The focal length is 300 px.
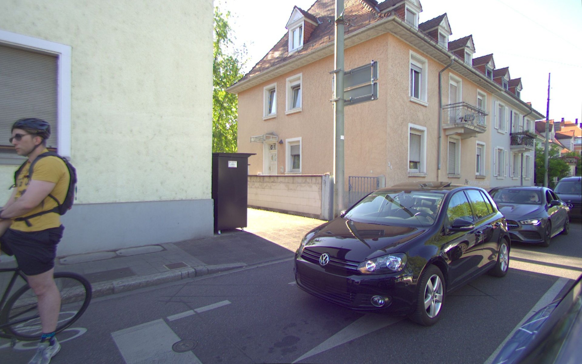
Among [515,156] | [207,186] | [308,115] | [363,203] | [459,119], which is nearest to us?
[363,203]

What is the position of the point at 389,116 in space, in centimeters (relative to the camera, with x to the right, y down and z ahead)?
(414, -239, 1217)

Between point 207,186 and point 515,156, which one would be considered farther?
point 515,156

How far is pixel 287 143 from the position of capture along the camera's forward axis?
16872 mm

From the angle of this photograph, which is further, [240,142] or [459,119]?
[240,142]

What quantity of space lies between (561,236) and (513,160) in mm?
18367

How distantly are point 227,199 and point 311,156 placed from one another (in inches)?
337

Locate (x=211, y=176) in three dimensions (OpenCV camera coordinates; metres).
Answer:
(-1.81, -0.06, 7.21)

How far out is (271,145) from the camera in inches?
735

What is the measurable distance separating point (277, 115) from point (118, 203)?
1263cm

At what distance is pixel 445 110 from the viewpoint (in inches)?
607

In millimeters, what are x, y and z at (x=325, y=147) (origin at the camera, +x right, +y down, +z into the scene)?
(1859, -1475, 14708)

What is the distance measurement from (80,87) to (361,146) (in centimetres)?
1032

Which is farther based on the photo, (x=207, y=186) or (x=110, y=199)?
(x=207, y=186)

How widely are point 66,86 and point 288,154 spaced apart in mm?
12183

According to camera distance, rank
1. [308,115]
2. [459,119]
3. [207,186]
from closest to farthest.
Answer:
[207,186] → [308,115] → [459,119]

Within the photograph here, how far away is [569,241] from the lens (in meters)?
7.67

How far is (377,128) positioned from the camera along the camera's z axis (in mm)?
12442

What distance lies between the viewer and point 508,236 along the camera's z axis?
23.4 ft

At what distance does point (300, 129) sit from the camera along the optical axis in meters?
16.0

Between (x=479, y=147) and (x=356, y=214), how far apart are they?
58.8ft

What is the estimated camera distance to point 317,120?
15.1 metres

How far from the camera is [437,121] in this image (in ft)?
49.0
